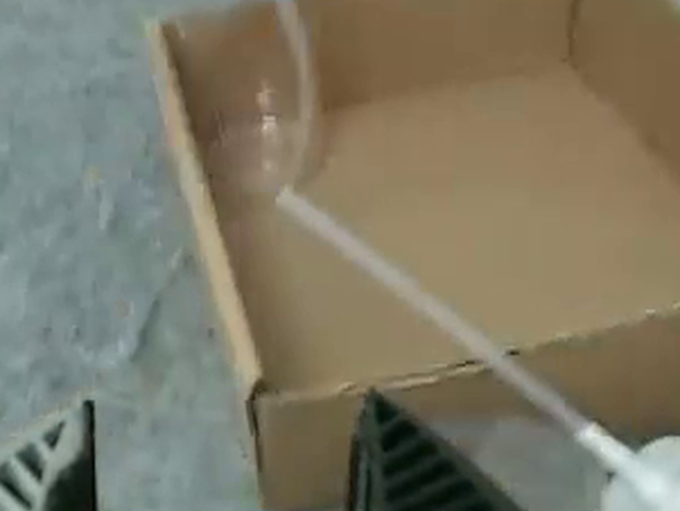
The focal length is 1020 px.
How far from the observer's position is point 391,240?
315mm

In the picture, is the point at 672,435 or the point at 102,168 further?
the point at 102,168

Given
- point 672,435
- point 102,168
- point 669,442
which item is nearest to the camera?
point 669,442

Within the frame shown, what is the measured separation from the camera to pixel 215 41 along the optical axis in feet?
1.080

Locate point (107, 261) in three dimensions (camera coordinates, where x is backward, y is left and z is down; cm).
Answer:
(-31.3, 7.3, 0.2)

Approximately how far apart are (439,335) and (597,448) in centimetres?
7.3

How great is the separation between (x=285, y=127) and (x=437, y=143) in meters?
0.051

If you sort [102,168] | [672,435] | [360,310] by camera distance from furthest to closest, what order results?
[102,168] > [360,310] > [672,435]

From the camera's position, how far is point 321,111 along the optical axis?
360 mm

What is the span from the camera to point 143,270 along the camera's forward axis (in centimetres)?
31.0

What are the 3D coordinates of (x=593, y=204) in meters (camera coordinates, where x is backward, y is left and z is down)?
(-0.324, -0.076, -0.015)

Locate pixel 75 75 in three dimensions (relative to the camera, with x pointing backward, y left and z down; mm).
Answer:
(-387, 102, -70)

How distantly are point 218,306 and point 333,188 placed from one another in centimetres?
10.5

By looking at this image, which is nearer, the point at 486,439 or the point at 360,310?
the point at 486,439

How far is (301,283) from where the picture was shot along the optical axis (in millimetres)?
305

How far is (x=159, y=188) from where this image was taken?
338 mm

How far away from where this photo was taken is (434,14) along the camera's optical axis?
346mm

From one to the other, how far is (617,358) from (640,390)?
0.057ft

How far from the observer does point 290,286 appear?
0.305 meters

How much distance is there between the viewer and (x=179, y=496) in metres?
0.254

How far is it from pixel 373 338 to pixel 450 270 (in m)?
0.034

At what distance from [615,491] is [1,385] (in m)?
0.163

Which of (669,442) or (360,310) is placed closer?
(669,442)
